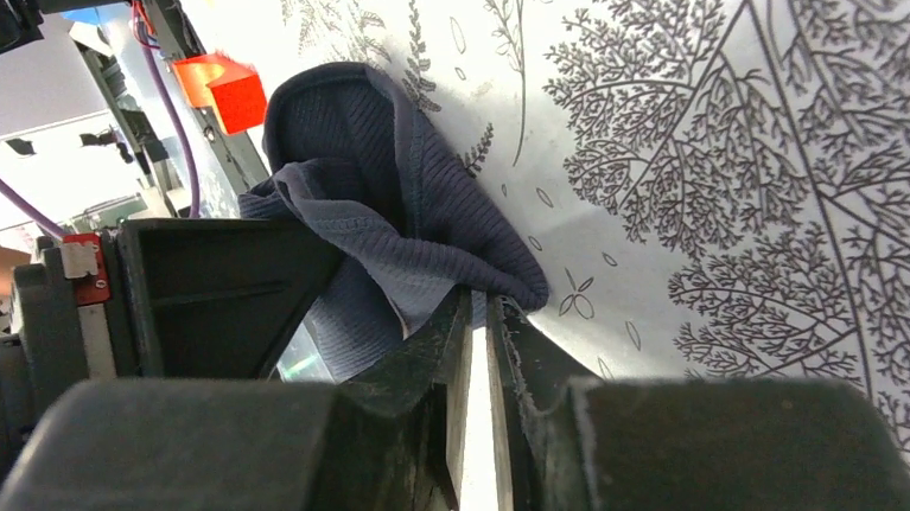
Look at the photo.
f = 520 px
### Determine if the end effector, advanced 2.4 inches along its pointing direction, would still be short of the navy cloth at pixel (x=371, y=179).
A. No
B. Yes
A

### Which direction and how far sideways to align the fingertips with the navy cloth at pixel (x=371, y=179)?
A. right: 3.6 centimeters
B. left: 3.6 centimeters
B

